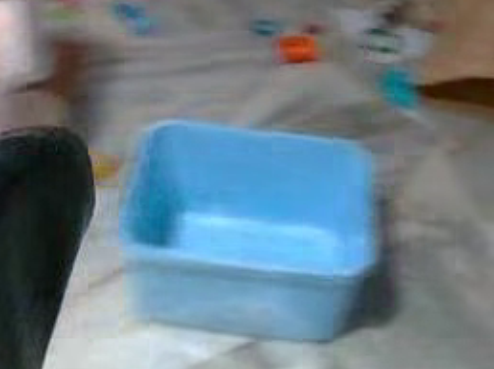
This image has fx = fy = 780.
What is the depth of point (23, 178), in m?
0.081
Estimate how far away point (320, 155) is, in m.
1.058
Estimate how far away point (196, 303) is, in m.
0.972
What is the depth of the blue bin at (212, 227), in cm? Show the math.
Real size ≈ 30.7 cm
Edges: (122, 217), (377, 247)
Apparent size = sqrt((377 - 122)^2 + (247 - 217)^2) = 257 px
Depth = focal length * real size / apparent size = 780 * 30.7 / 257 = 93.2 cm
